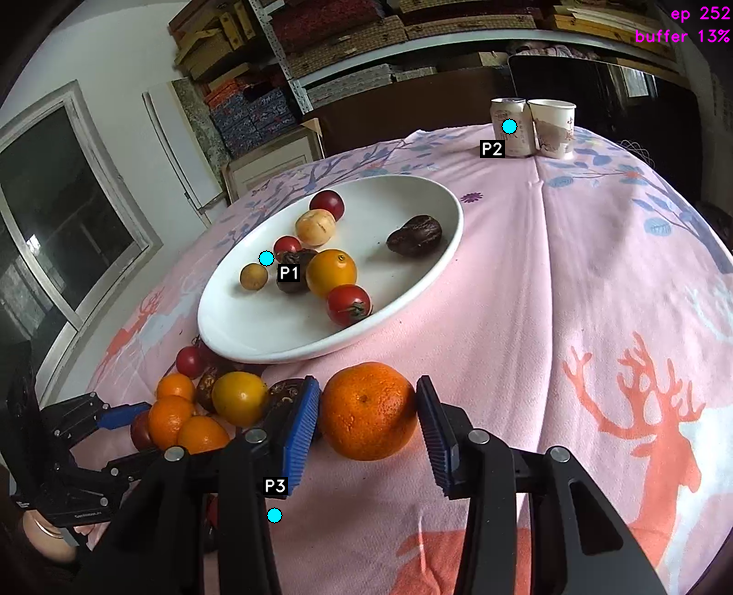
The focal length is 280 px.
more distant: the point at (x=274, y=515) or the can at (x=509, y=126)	The can at (x=509, y=126)
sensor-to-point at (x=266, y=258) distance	31.3 cm
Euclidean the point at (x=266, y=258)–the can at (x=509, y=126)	38.0 cm
